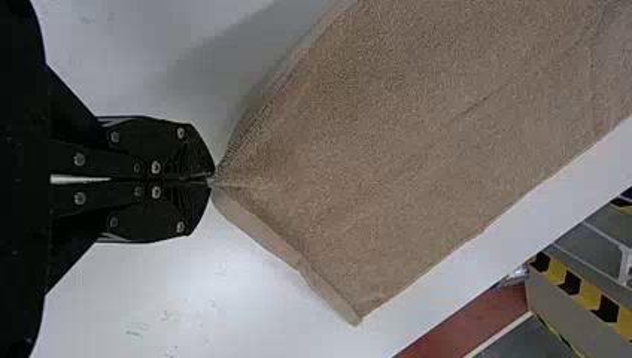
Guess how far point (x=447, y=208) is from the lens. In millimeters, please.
368 millimeters
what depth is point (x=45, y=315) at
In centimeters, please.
26.0 centimeters
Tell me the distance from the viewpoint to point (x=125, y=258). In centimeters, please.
26.3 centimeters
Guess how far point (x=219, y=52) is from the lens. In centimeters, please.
22.0 centimeters
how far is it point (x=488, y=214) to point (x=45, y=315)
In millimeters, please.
455 millimeters
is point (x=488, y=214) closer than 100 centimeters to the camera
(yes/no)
yes
